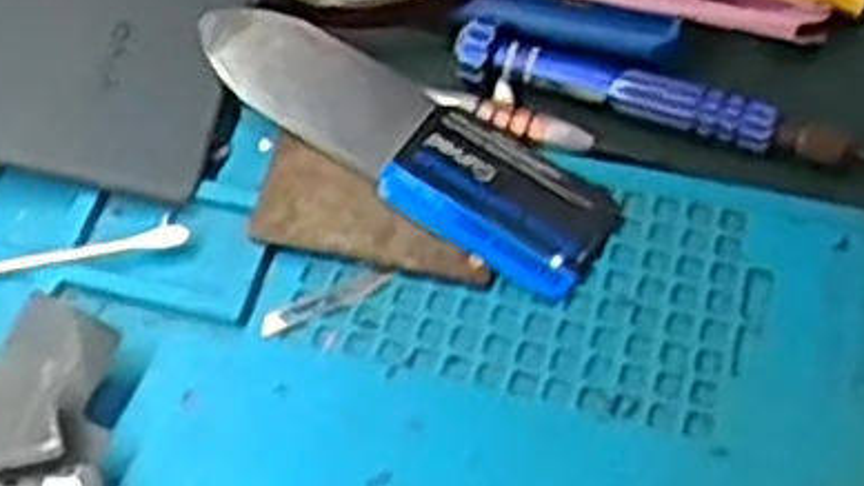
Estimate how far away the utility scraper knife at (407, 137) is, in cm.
38.2
